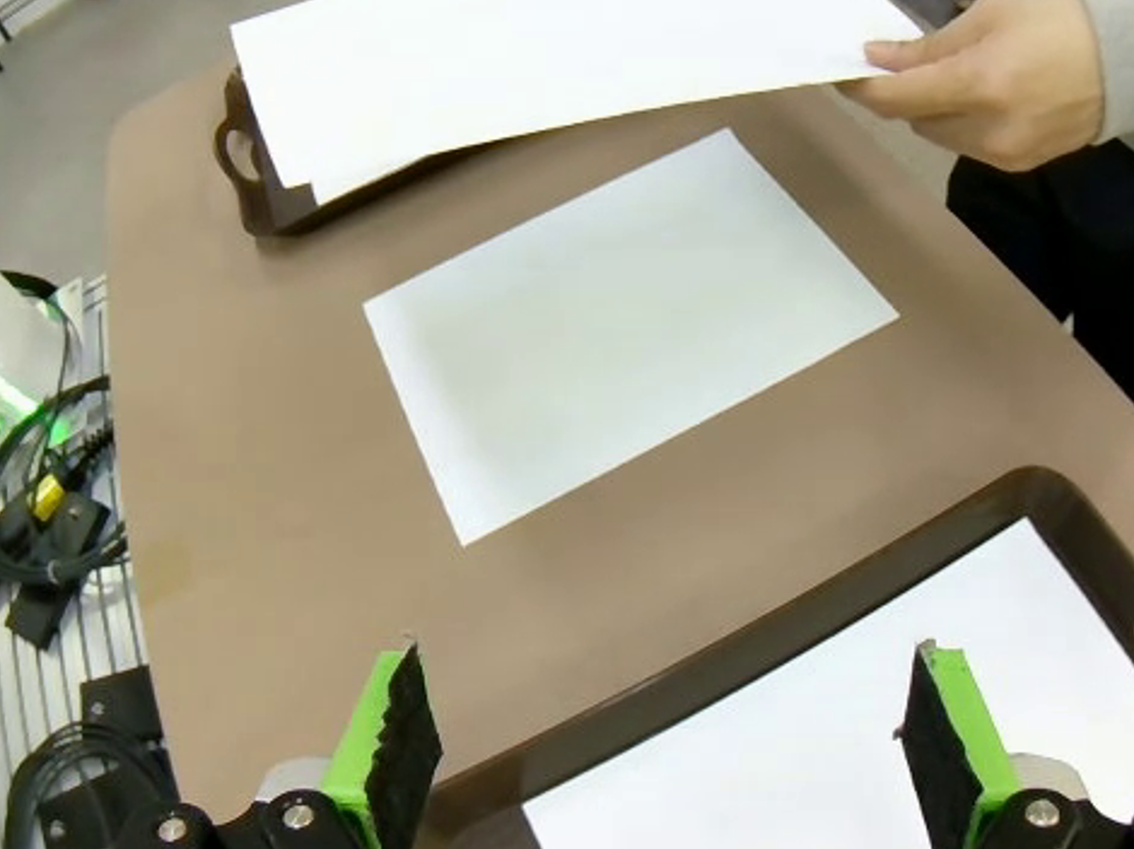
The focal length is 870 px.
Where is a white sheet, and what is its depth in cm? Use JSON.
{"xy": [643, 307], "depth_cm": 54.6}
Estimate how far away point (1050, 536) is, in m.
0.424
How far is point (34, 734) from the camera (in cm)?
57.5
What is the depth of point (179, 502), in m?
0.513
